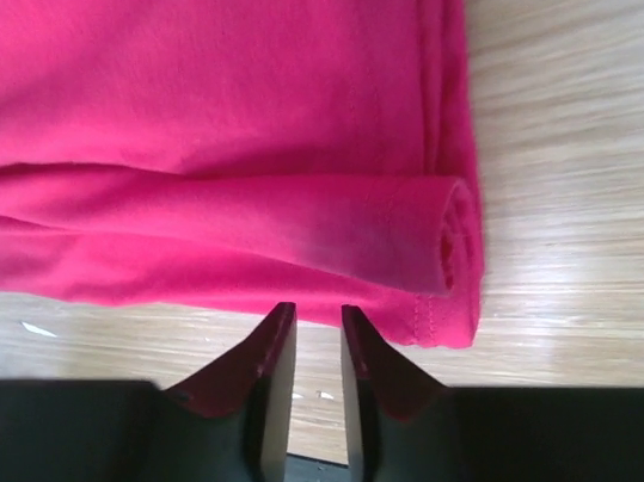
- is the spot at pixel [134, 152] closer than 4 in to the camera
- no
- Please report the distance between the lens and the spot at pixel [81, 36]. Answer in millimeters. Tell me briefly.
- The spot at pixel [81, 36] sits 145 mm from the camera.
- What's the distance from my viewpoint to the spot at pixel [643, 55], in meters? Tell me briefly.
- Seen from the camera, the spot at pixel [643, 55] lies at a depth of 0.100 m.
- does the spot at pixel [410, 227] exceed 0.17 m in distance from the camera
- no
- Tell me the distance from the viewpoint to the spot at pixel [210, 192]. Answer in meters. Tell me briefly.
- Looking through the camera, the spot at pixel [210, 192] is about 0.160 m away.
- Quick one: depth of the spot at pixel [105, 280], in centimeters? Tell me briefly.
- In camera coordinates, the spot at pixel [105, 280] has a depth of 24.9 cm.
